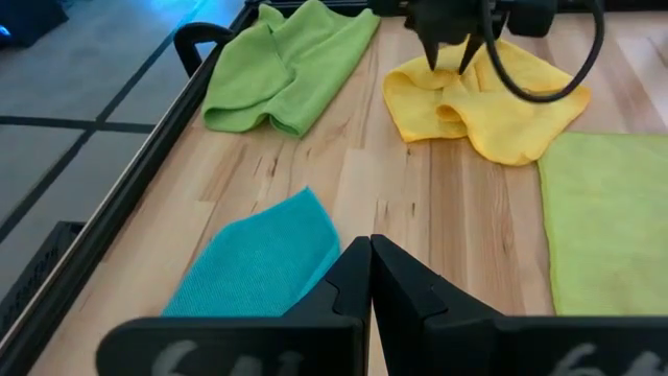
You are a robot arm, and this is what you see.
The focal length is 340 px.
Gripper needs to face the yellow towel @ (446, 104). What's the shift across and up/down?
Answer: 111 mm to the right, then 18 mm up
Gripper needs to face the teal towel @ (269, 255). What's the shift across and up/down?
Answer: 75 mm to the left, then 111 mm down
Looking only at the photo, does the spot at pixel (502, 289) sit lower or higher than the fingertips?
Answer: lower
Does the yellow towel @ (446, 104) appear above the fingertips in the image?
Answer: yes
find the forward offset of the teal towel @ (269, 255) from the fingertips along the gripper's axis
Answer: ~185 mm
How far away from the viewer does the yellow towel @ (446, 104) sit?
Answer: ~379 mm
